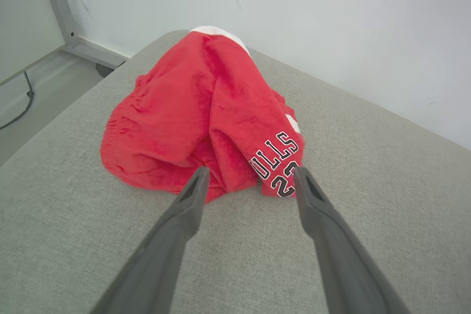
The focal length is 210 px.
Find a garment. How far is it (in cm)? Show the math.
Pixel: (196, 117)
Opposite edges: (126, 96), (302, 134)
Apparent size = √((302 - 126)² + (134 - 96)²) = 180 px
Physical size ≈ 16.3 cm
Depth = focal length · physical size / apparent size = 210 · 16.3 / 180 = 19.0 cm
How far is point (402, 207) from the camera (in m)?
0.267
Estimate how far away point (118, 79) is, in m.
0.299
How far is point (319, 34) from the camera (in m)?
0.506
